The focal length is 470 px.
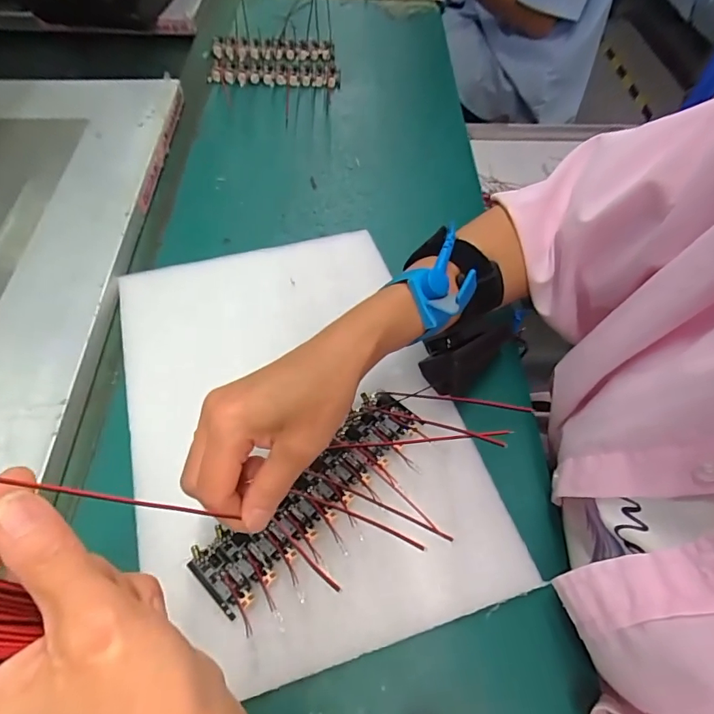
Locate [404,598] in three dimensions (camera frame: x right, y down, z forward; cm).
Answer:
(2.7, 13.6, 26.2)

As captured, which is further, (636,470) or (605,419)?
(605,419)

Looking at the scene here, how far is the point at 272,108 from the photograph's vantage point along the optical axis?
564 millimetres

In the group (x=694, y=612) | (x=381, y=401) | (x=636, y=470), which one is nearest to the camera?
(x=694, y=612)

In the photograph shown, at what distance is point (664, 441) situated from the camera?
22.4cm

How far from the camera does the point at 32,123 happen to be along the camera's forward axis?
0.516 m

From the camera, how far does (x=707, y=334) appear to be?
219 millimetres

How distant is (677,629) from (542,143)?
103.7 cm

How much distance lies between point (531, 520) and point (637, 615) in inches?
3.93

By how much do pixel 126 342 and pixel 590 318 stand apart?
1.097 feet

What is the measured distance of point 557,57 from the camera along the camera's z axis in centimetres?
97.2

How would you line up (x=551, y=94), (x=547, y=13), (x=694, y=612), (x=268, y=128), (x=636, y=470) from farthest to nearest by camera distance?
(x=551, y=94) > (x=547, y=13) > (x=268, y=128) > (x=636, y=470) > (x=694, y=612)

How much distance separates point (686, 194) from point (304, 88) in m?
0.487

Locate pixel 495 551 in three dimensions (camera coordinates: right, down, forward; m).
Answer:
(0.082, 0.116, 0.276)

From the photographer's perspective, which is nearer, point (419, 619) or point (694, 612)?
point (694, 612)

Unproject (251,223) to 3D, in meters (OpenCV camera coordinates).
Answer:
(-0.101, -0.127, 0.451)

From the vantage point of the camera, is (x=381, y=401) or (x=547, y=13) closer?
(x=381, y=401)

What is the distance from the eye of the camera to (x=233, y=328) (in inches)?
14.86

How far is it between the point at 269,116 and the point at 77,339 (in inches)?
13.90

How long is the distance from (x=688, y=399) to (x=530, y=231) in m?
0.139

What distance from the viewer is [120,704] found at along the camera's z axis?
12.9 centimetres

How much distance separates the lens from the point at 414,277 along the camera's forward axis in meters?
0.264

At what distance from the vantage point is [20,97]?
53.4 centimetres
